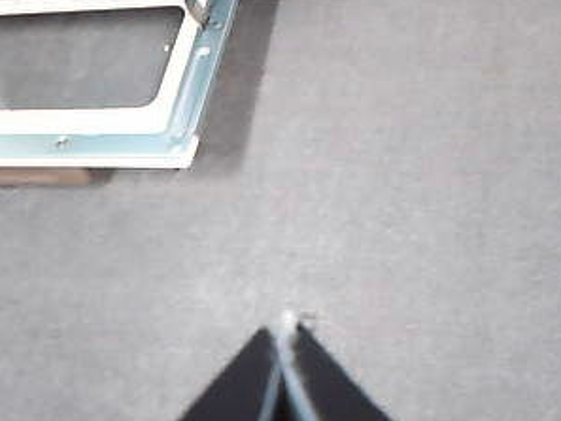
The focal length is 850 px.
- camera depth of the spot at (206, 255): 0.496 m.
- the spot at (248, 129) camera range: 0.537 m.
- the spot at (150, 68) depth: 0.586 m.
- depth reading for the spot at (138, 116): 0.515 m.
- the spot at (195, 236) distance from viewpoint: 0.505 m.
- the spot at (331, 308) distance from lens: 0.459 m.
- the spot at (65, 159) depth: 0.509 m.
